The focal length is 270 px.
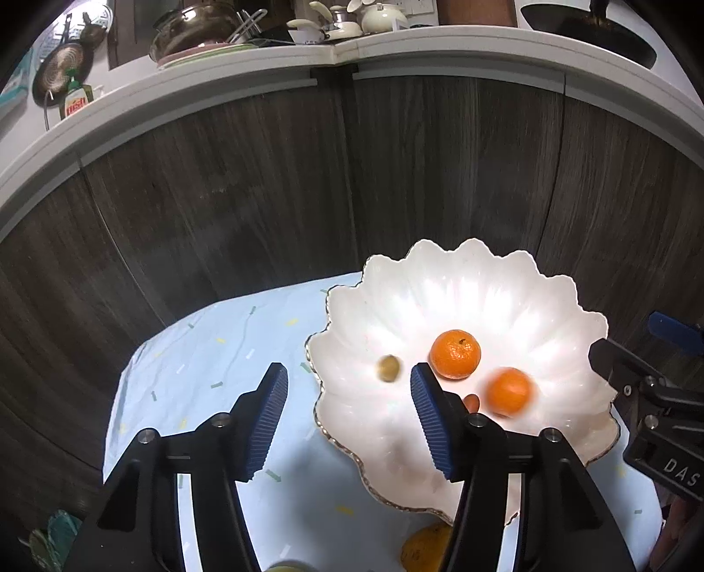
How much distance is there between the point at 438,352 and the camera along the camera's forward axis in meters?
0.225

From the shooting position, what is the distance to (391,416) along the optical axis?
0.215m

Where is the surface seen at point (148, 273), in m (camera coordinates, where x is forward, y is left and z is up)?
(0.318, 0.297, 0.038)

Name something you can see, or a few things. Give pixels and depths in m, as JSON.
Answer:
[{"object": "bench", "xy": [211, 365], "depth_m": 0.278}, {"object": "bowl", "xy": [462, 290], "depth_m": 0.292}]

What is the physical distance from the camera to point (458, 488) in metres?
0.154

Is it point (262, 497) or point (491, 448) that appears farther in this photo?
point (262, 497)

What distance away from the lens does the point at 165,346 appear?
30.2 cm

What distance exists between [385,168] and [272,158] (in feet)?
0.656

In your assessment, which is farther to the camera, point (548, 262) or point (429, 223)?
point (429, 223)

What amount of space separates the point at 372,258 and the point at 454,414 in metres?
0.213

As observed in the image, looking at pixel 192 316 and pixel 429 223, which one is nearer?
pixel 192 316

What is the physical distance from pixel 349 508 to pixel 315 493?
3.1 centimetres

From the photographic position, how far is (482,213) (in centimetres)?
36.1

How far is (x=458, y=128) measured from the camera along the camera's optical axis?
12.03 inches

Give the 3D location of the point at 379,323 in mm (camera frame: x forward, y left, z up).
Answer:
(277, -31, -25)

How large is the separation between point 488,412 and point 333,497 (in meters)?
0.152

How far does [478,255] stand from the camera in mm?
284

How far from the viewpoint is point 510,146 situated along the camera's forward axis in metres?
0.267
